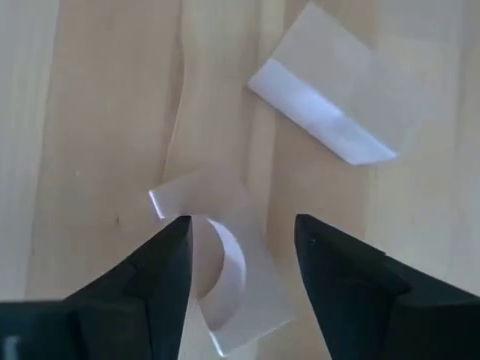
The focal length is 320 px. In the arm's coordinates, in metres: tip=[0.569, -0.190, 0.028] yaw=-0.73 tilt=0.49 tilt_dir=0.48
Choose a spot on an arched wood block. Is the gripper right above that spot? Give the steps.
Arched wood block: pixel (218, 266)
Where the gripper would land: (233, 230)
Gap right in the image ≈ -0.002 m
Gap up in the image ≈ -0.017 m
Image right, in the arm's axes = (cos(yaw), sin(yaw)) = (cos(-0.73), sin(-0.73)) = (0.745, -0.667)
Image up, in the arm's axes = (-sin(yaw), cos(yaw)) = (0.667, 0.745)
Move = gap right × image right + gap up × image up = -0.002 × (0.745, -0.667) + (-0.017) × (0.667, 0.745) = (-0.013, -0.011) m
Target = tip + move = (0.569, -0.190) + (-0.013, -0.011) = (0.556, -0.201) m
Length of the move = √((-0.013)² + (-0.011)²) = 0.017 m
Lined up (within 0.02 m)? 0.017 < 0.02, so yes
